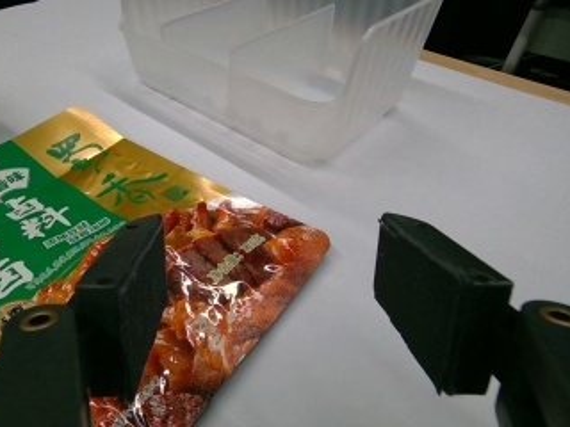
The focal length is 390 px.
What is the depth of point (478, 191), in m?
0.252
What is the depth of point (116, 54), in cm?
40.8
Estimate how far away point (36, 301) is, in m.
0.183
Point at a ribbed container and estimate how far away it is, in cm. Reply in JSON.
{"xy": [293, 68], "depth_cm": 32.6}
